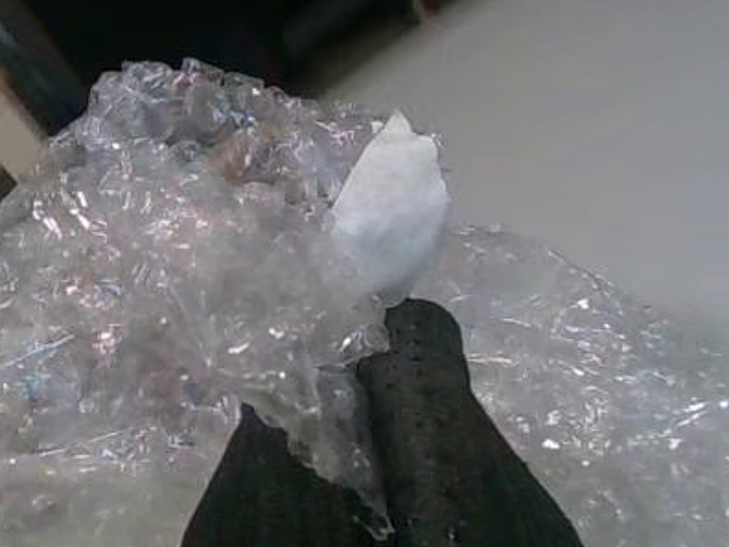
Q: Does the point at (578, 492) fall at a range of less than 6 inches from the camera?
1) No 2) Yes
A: 2
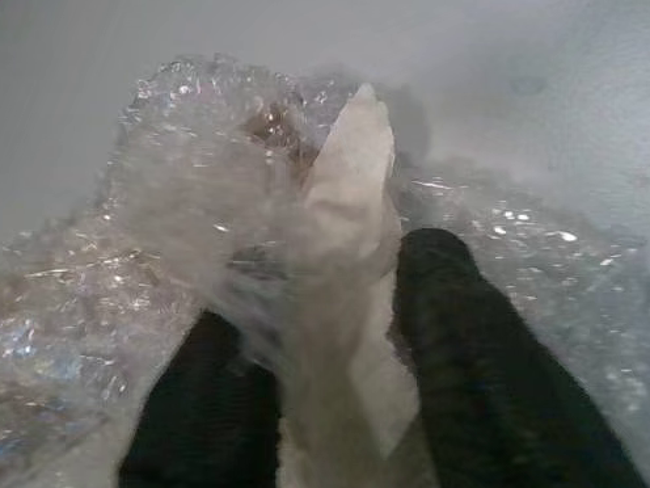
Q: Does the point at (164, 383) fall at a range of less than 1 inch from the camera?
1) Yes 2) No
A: 2
